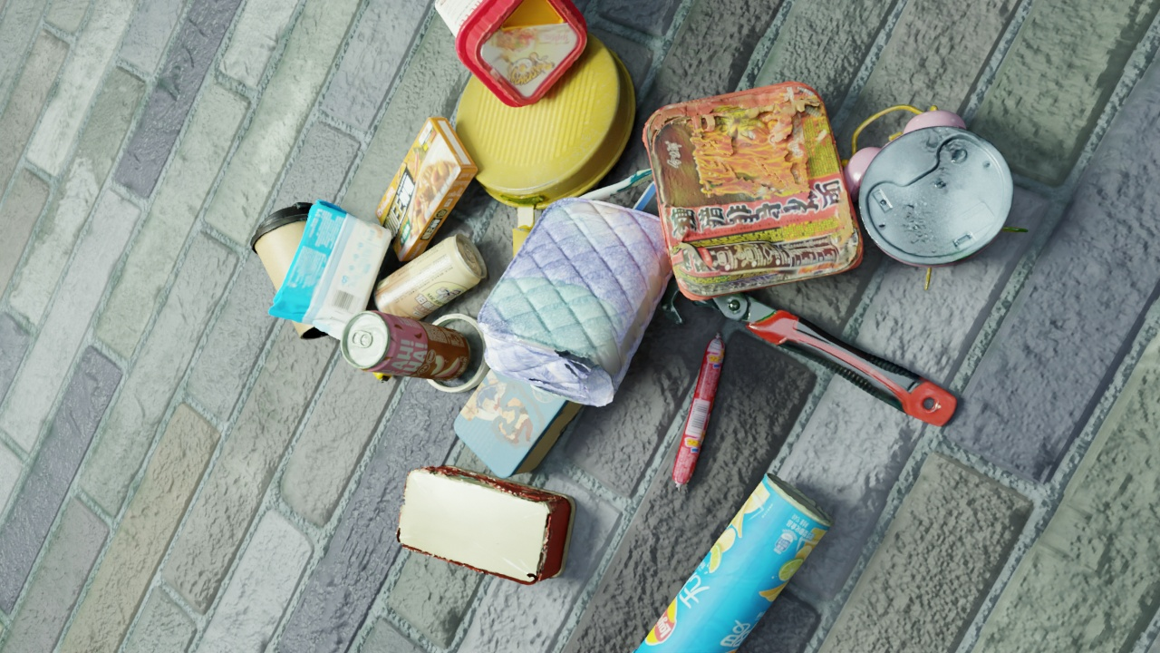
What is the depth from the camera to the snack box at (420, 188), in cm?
90.4
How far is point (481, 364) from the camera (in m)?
0.896
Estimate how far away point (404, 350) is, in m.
0.800
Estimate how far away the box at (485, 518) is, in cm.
82.9
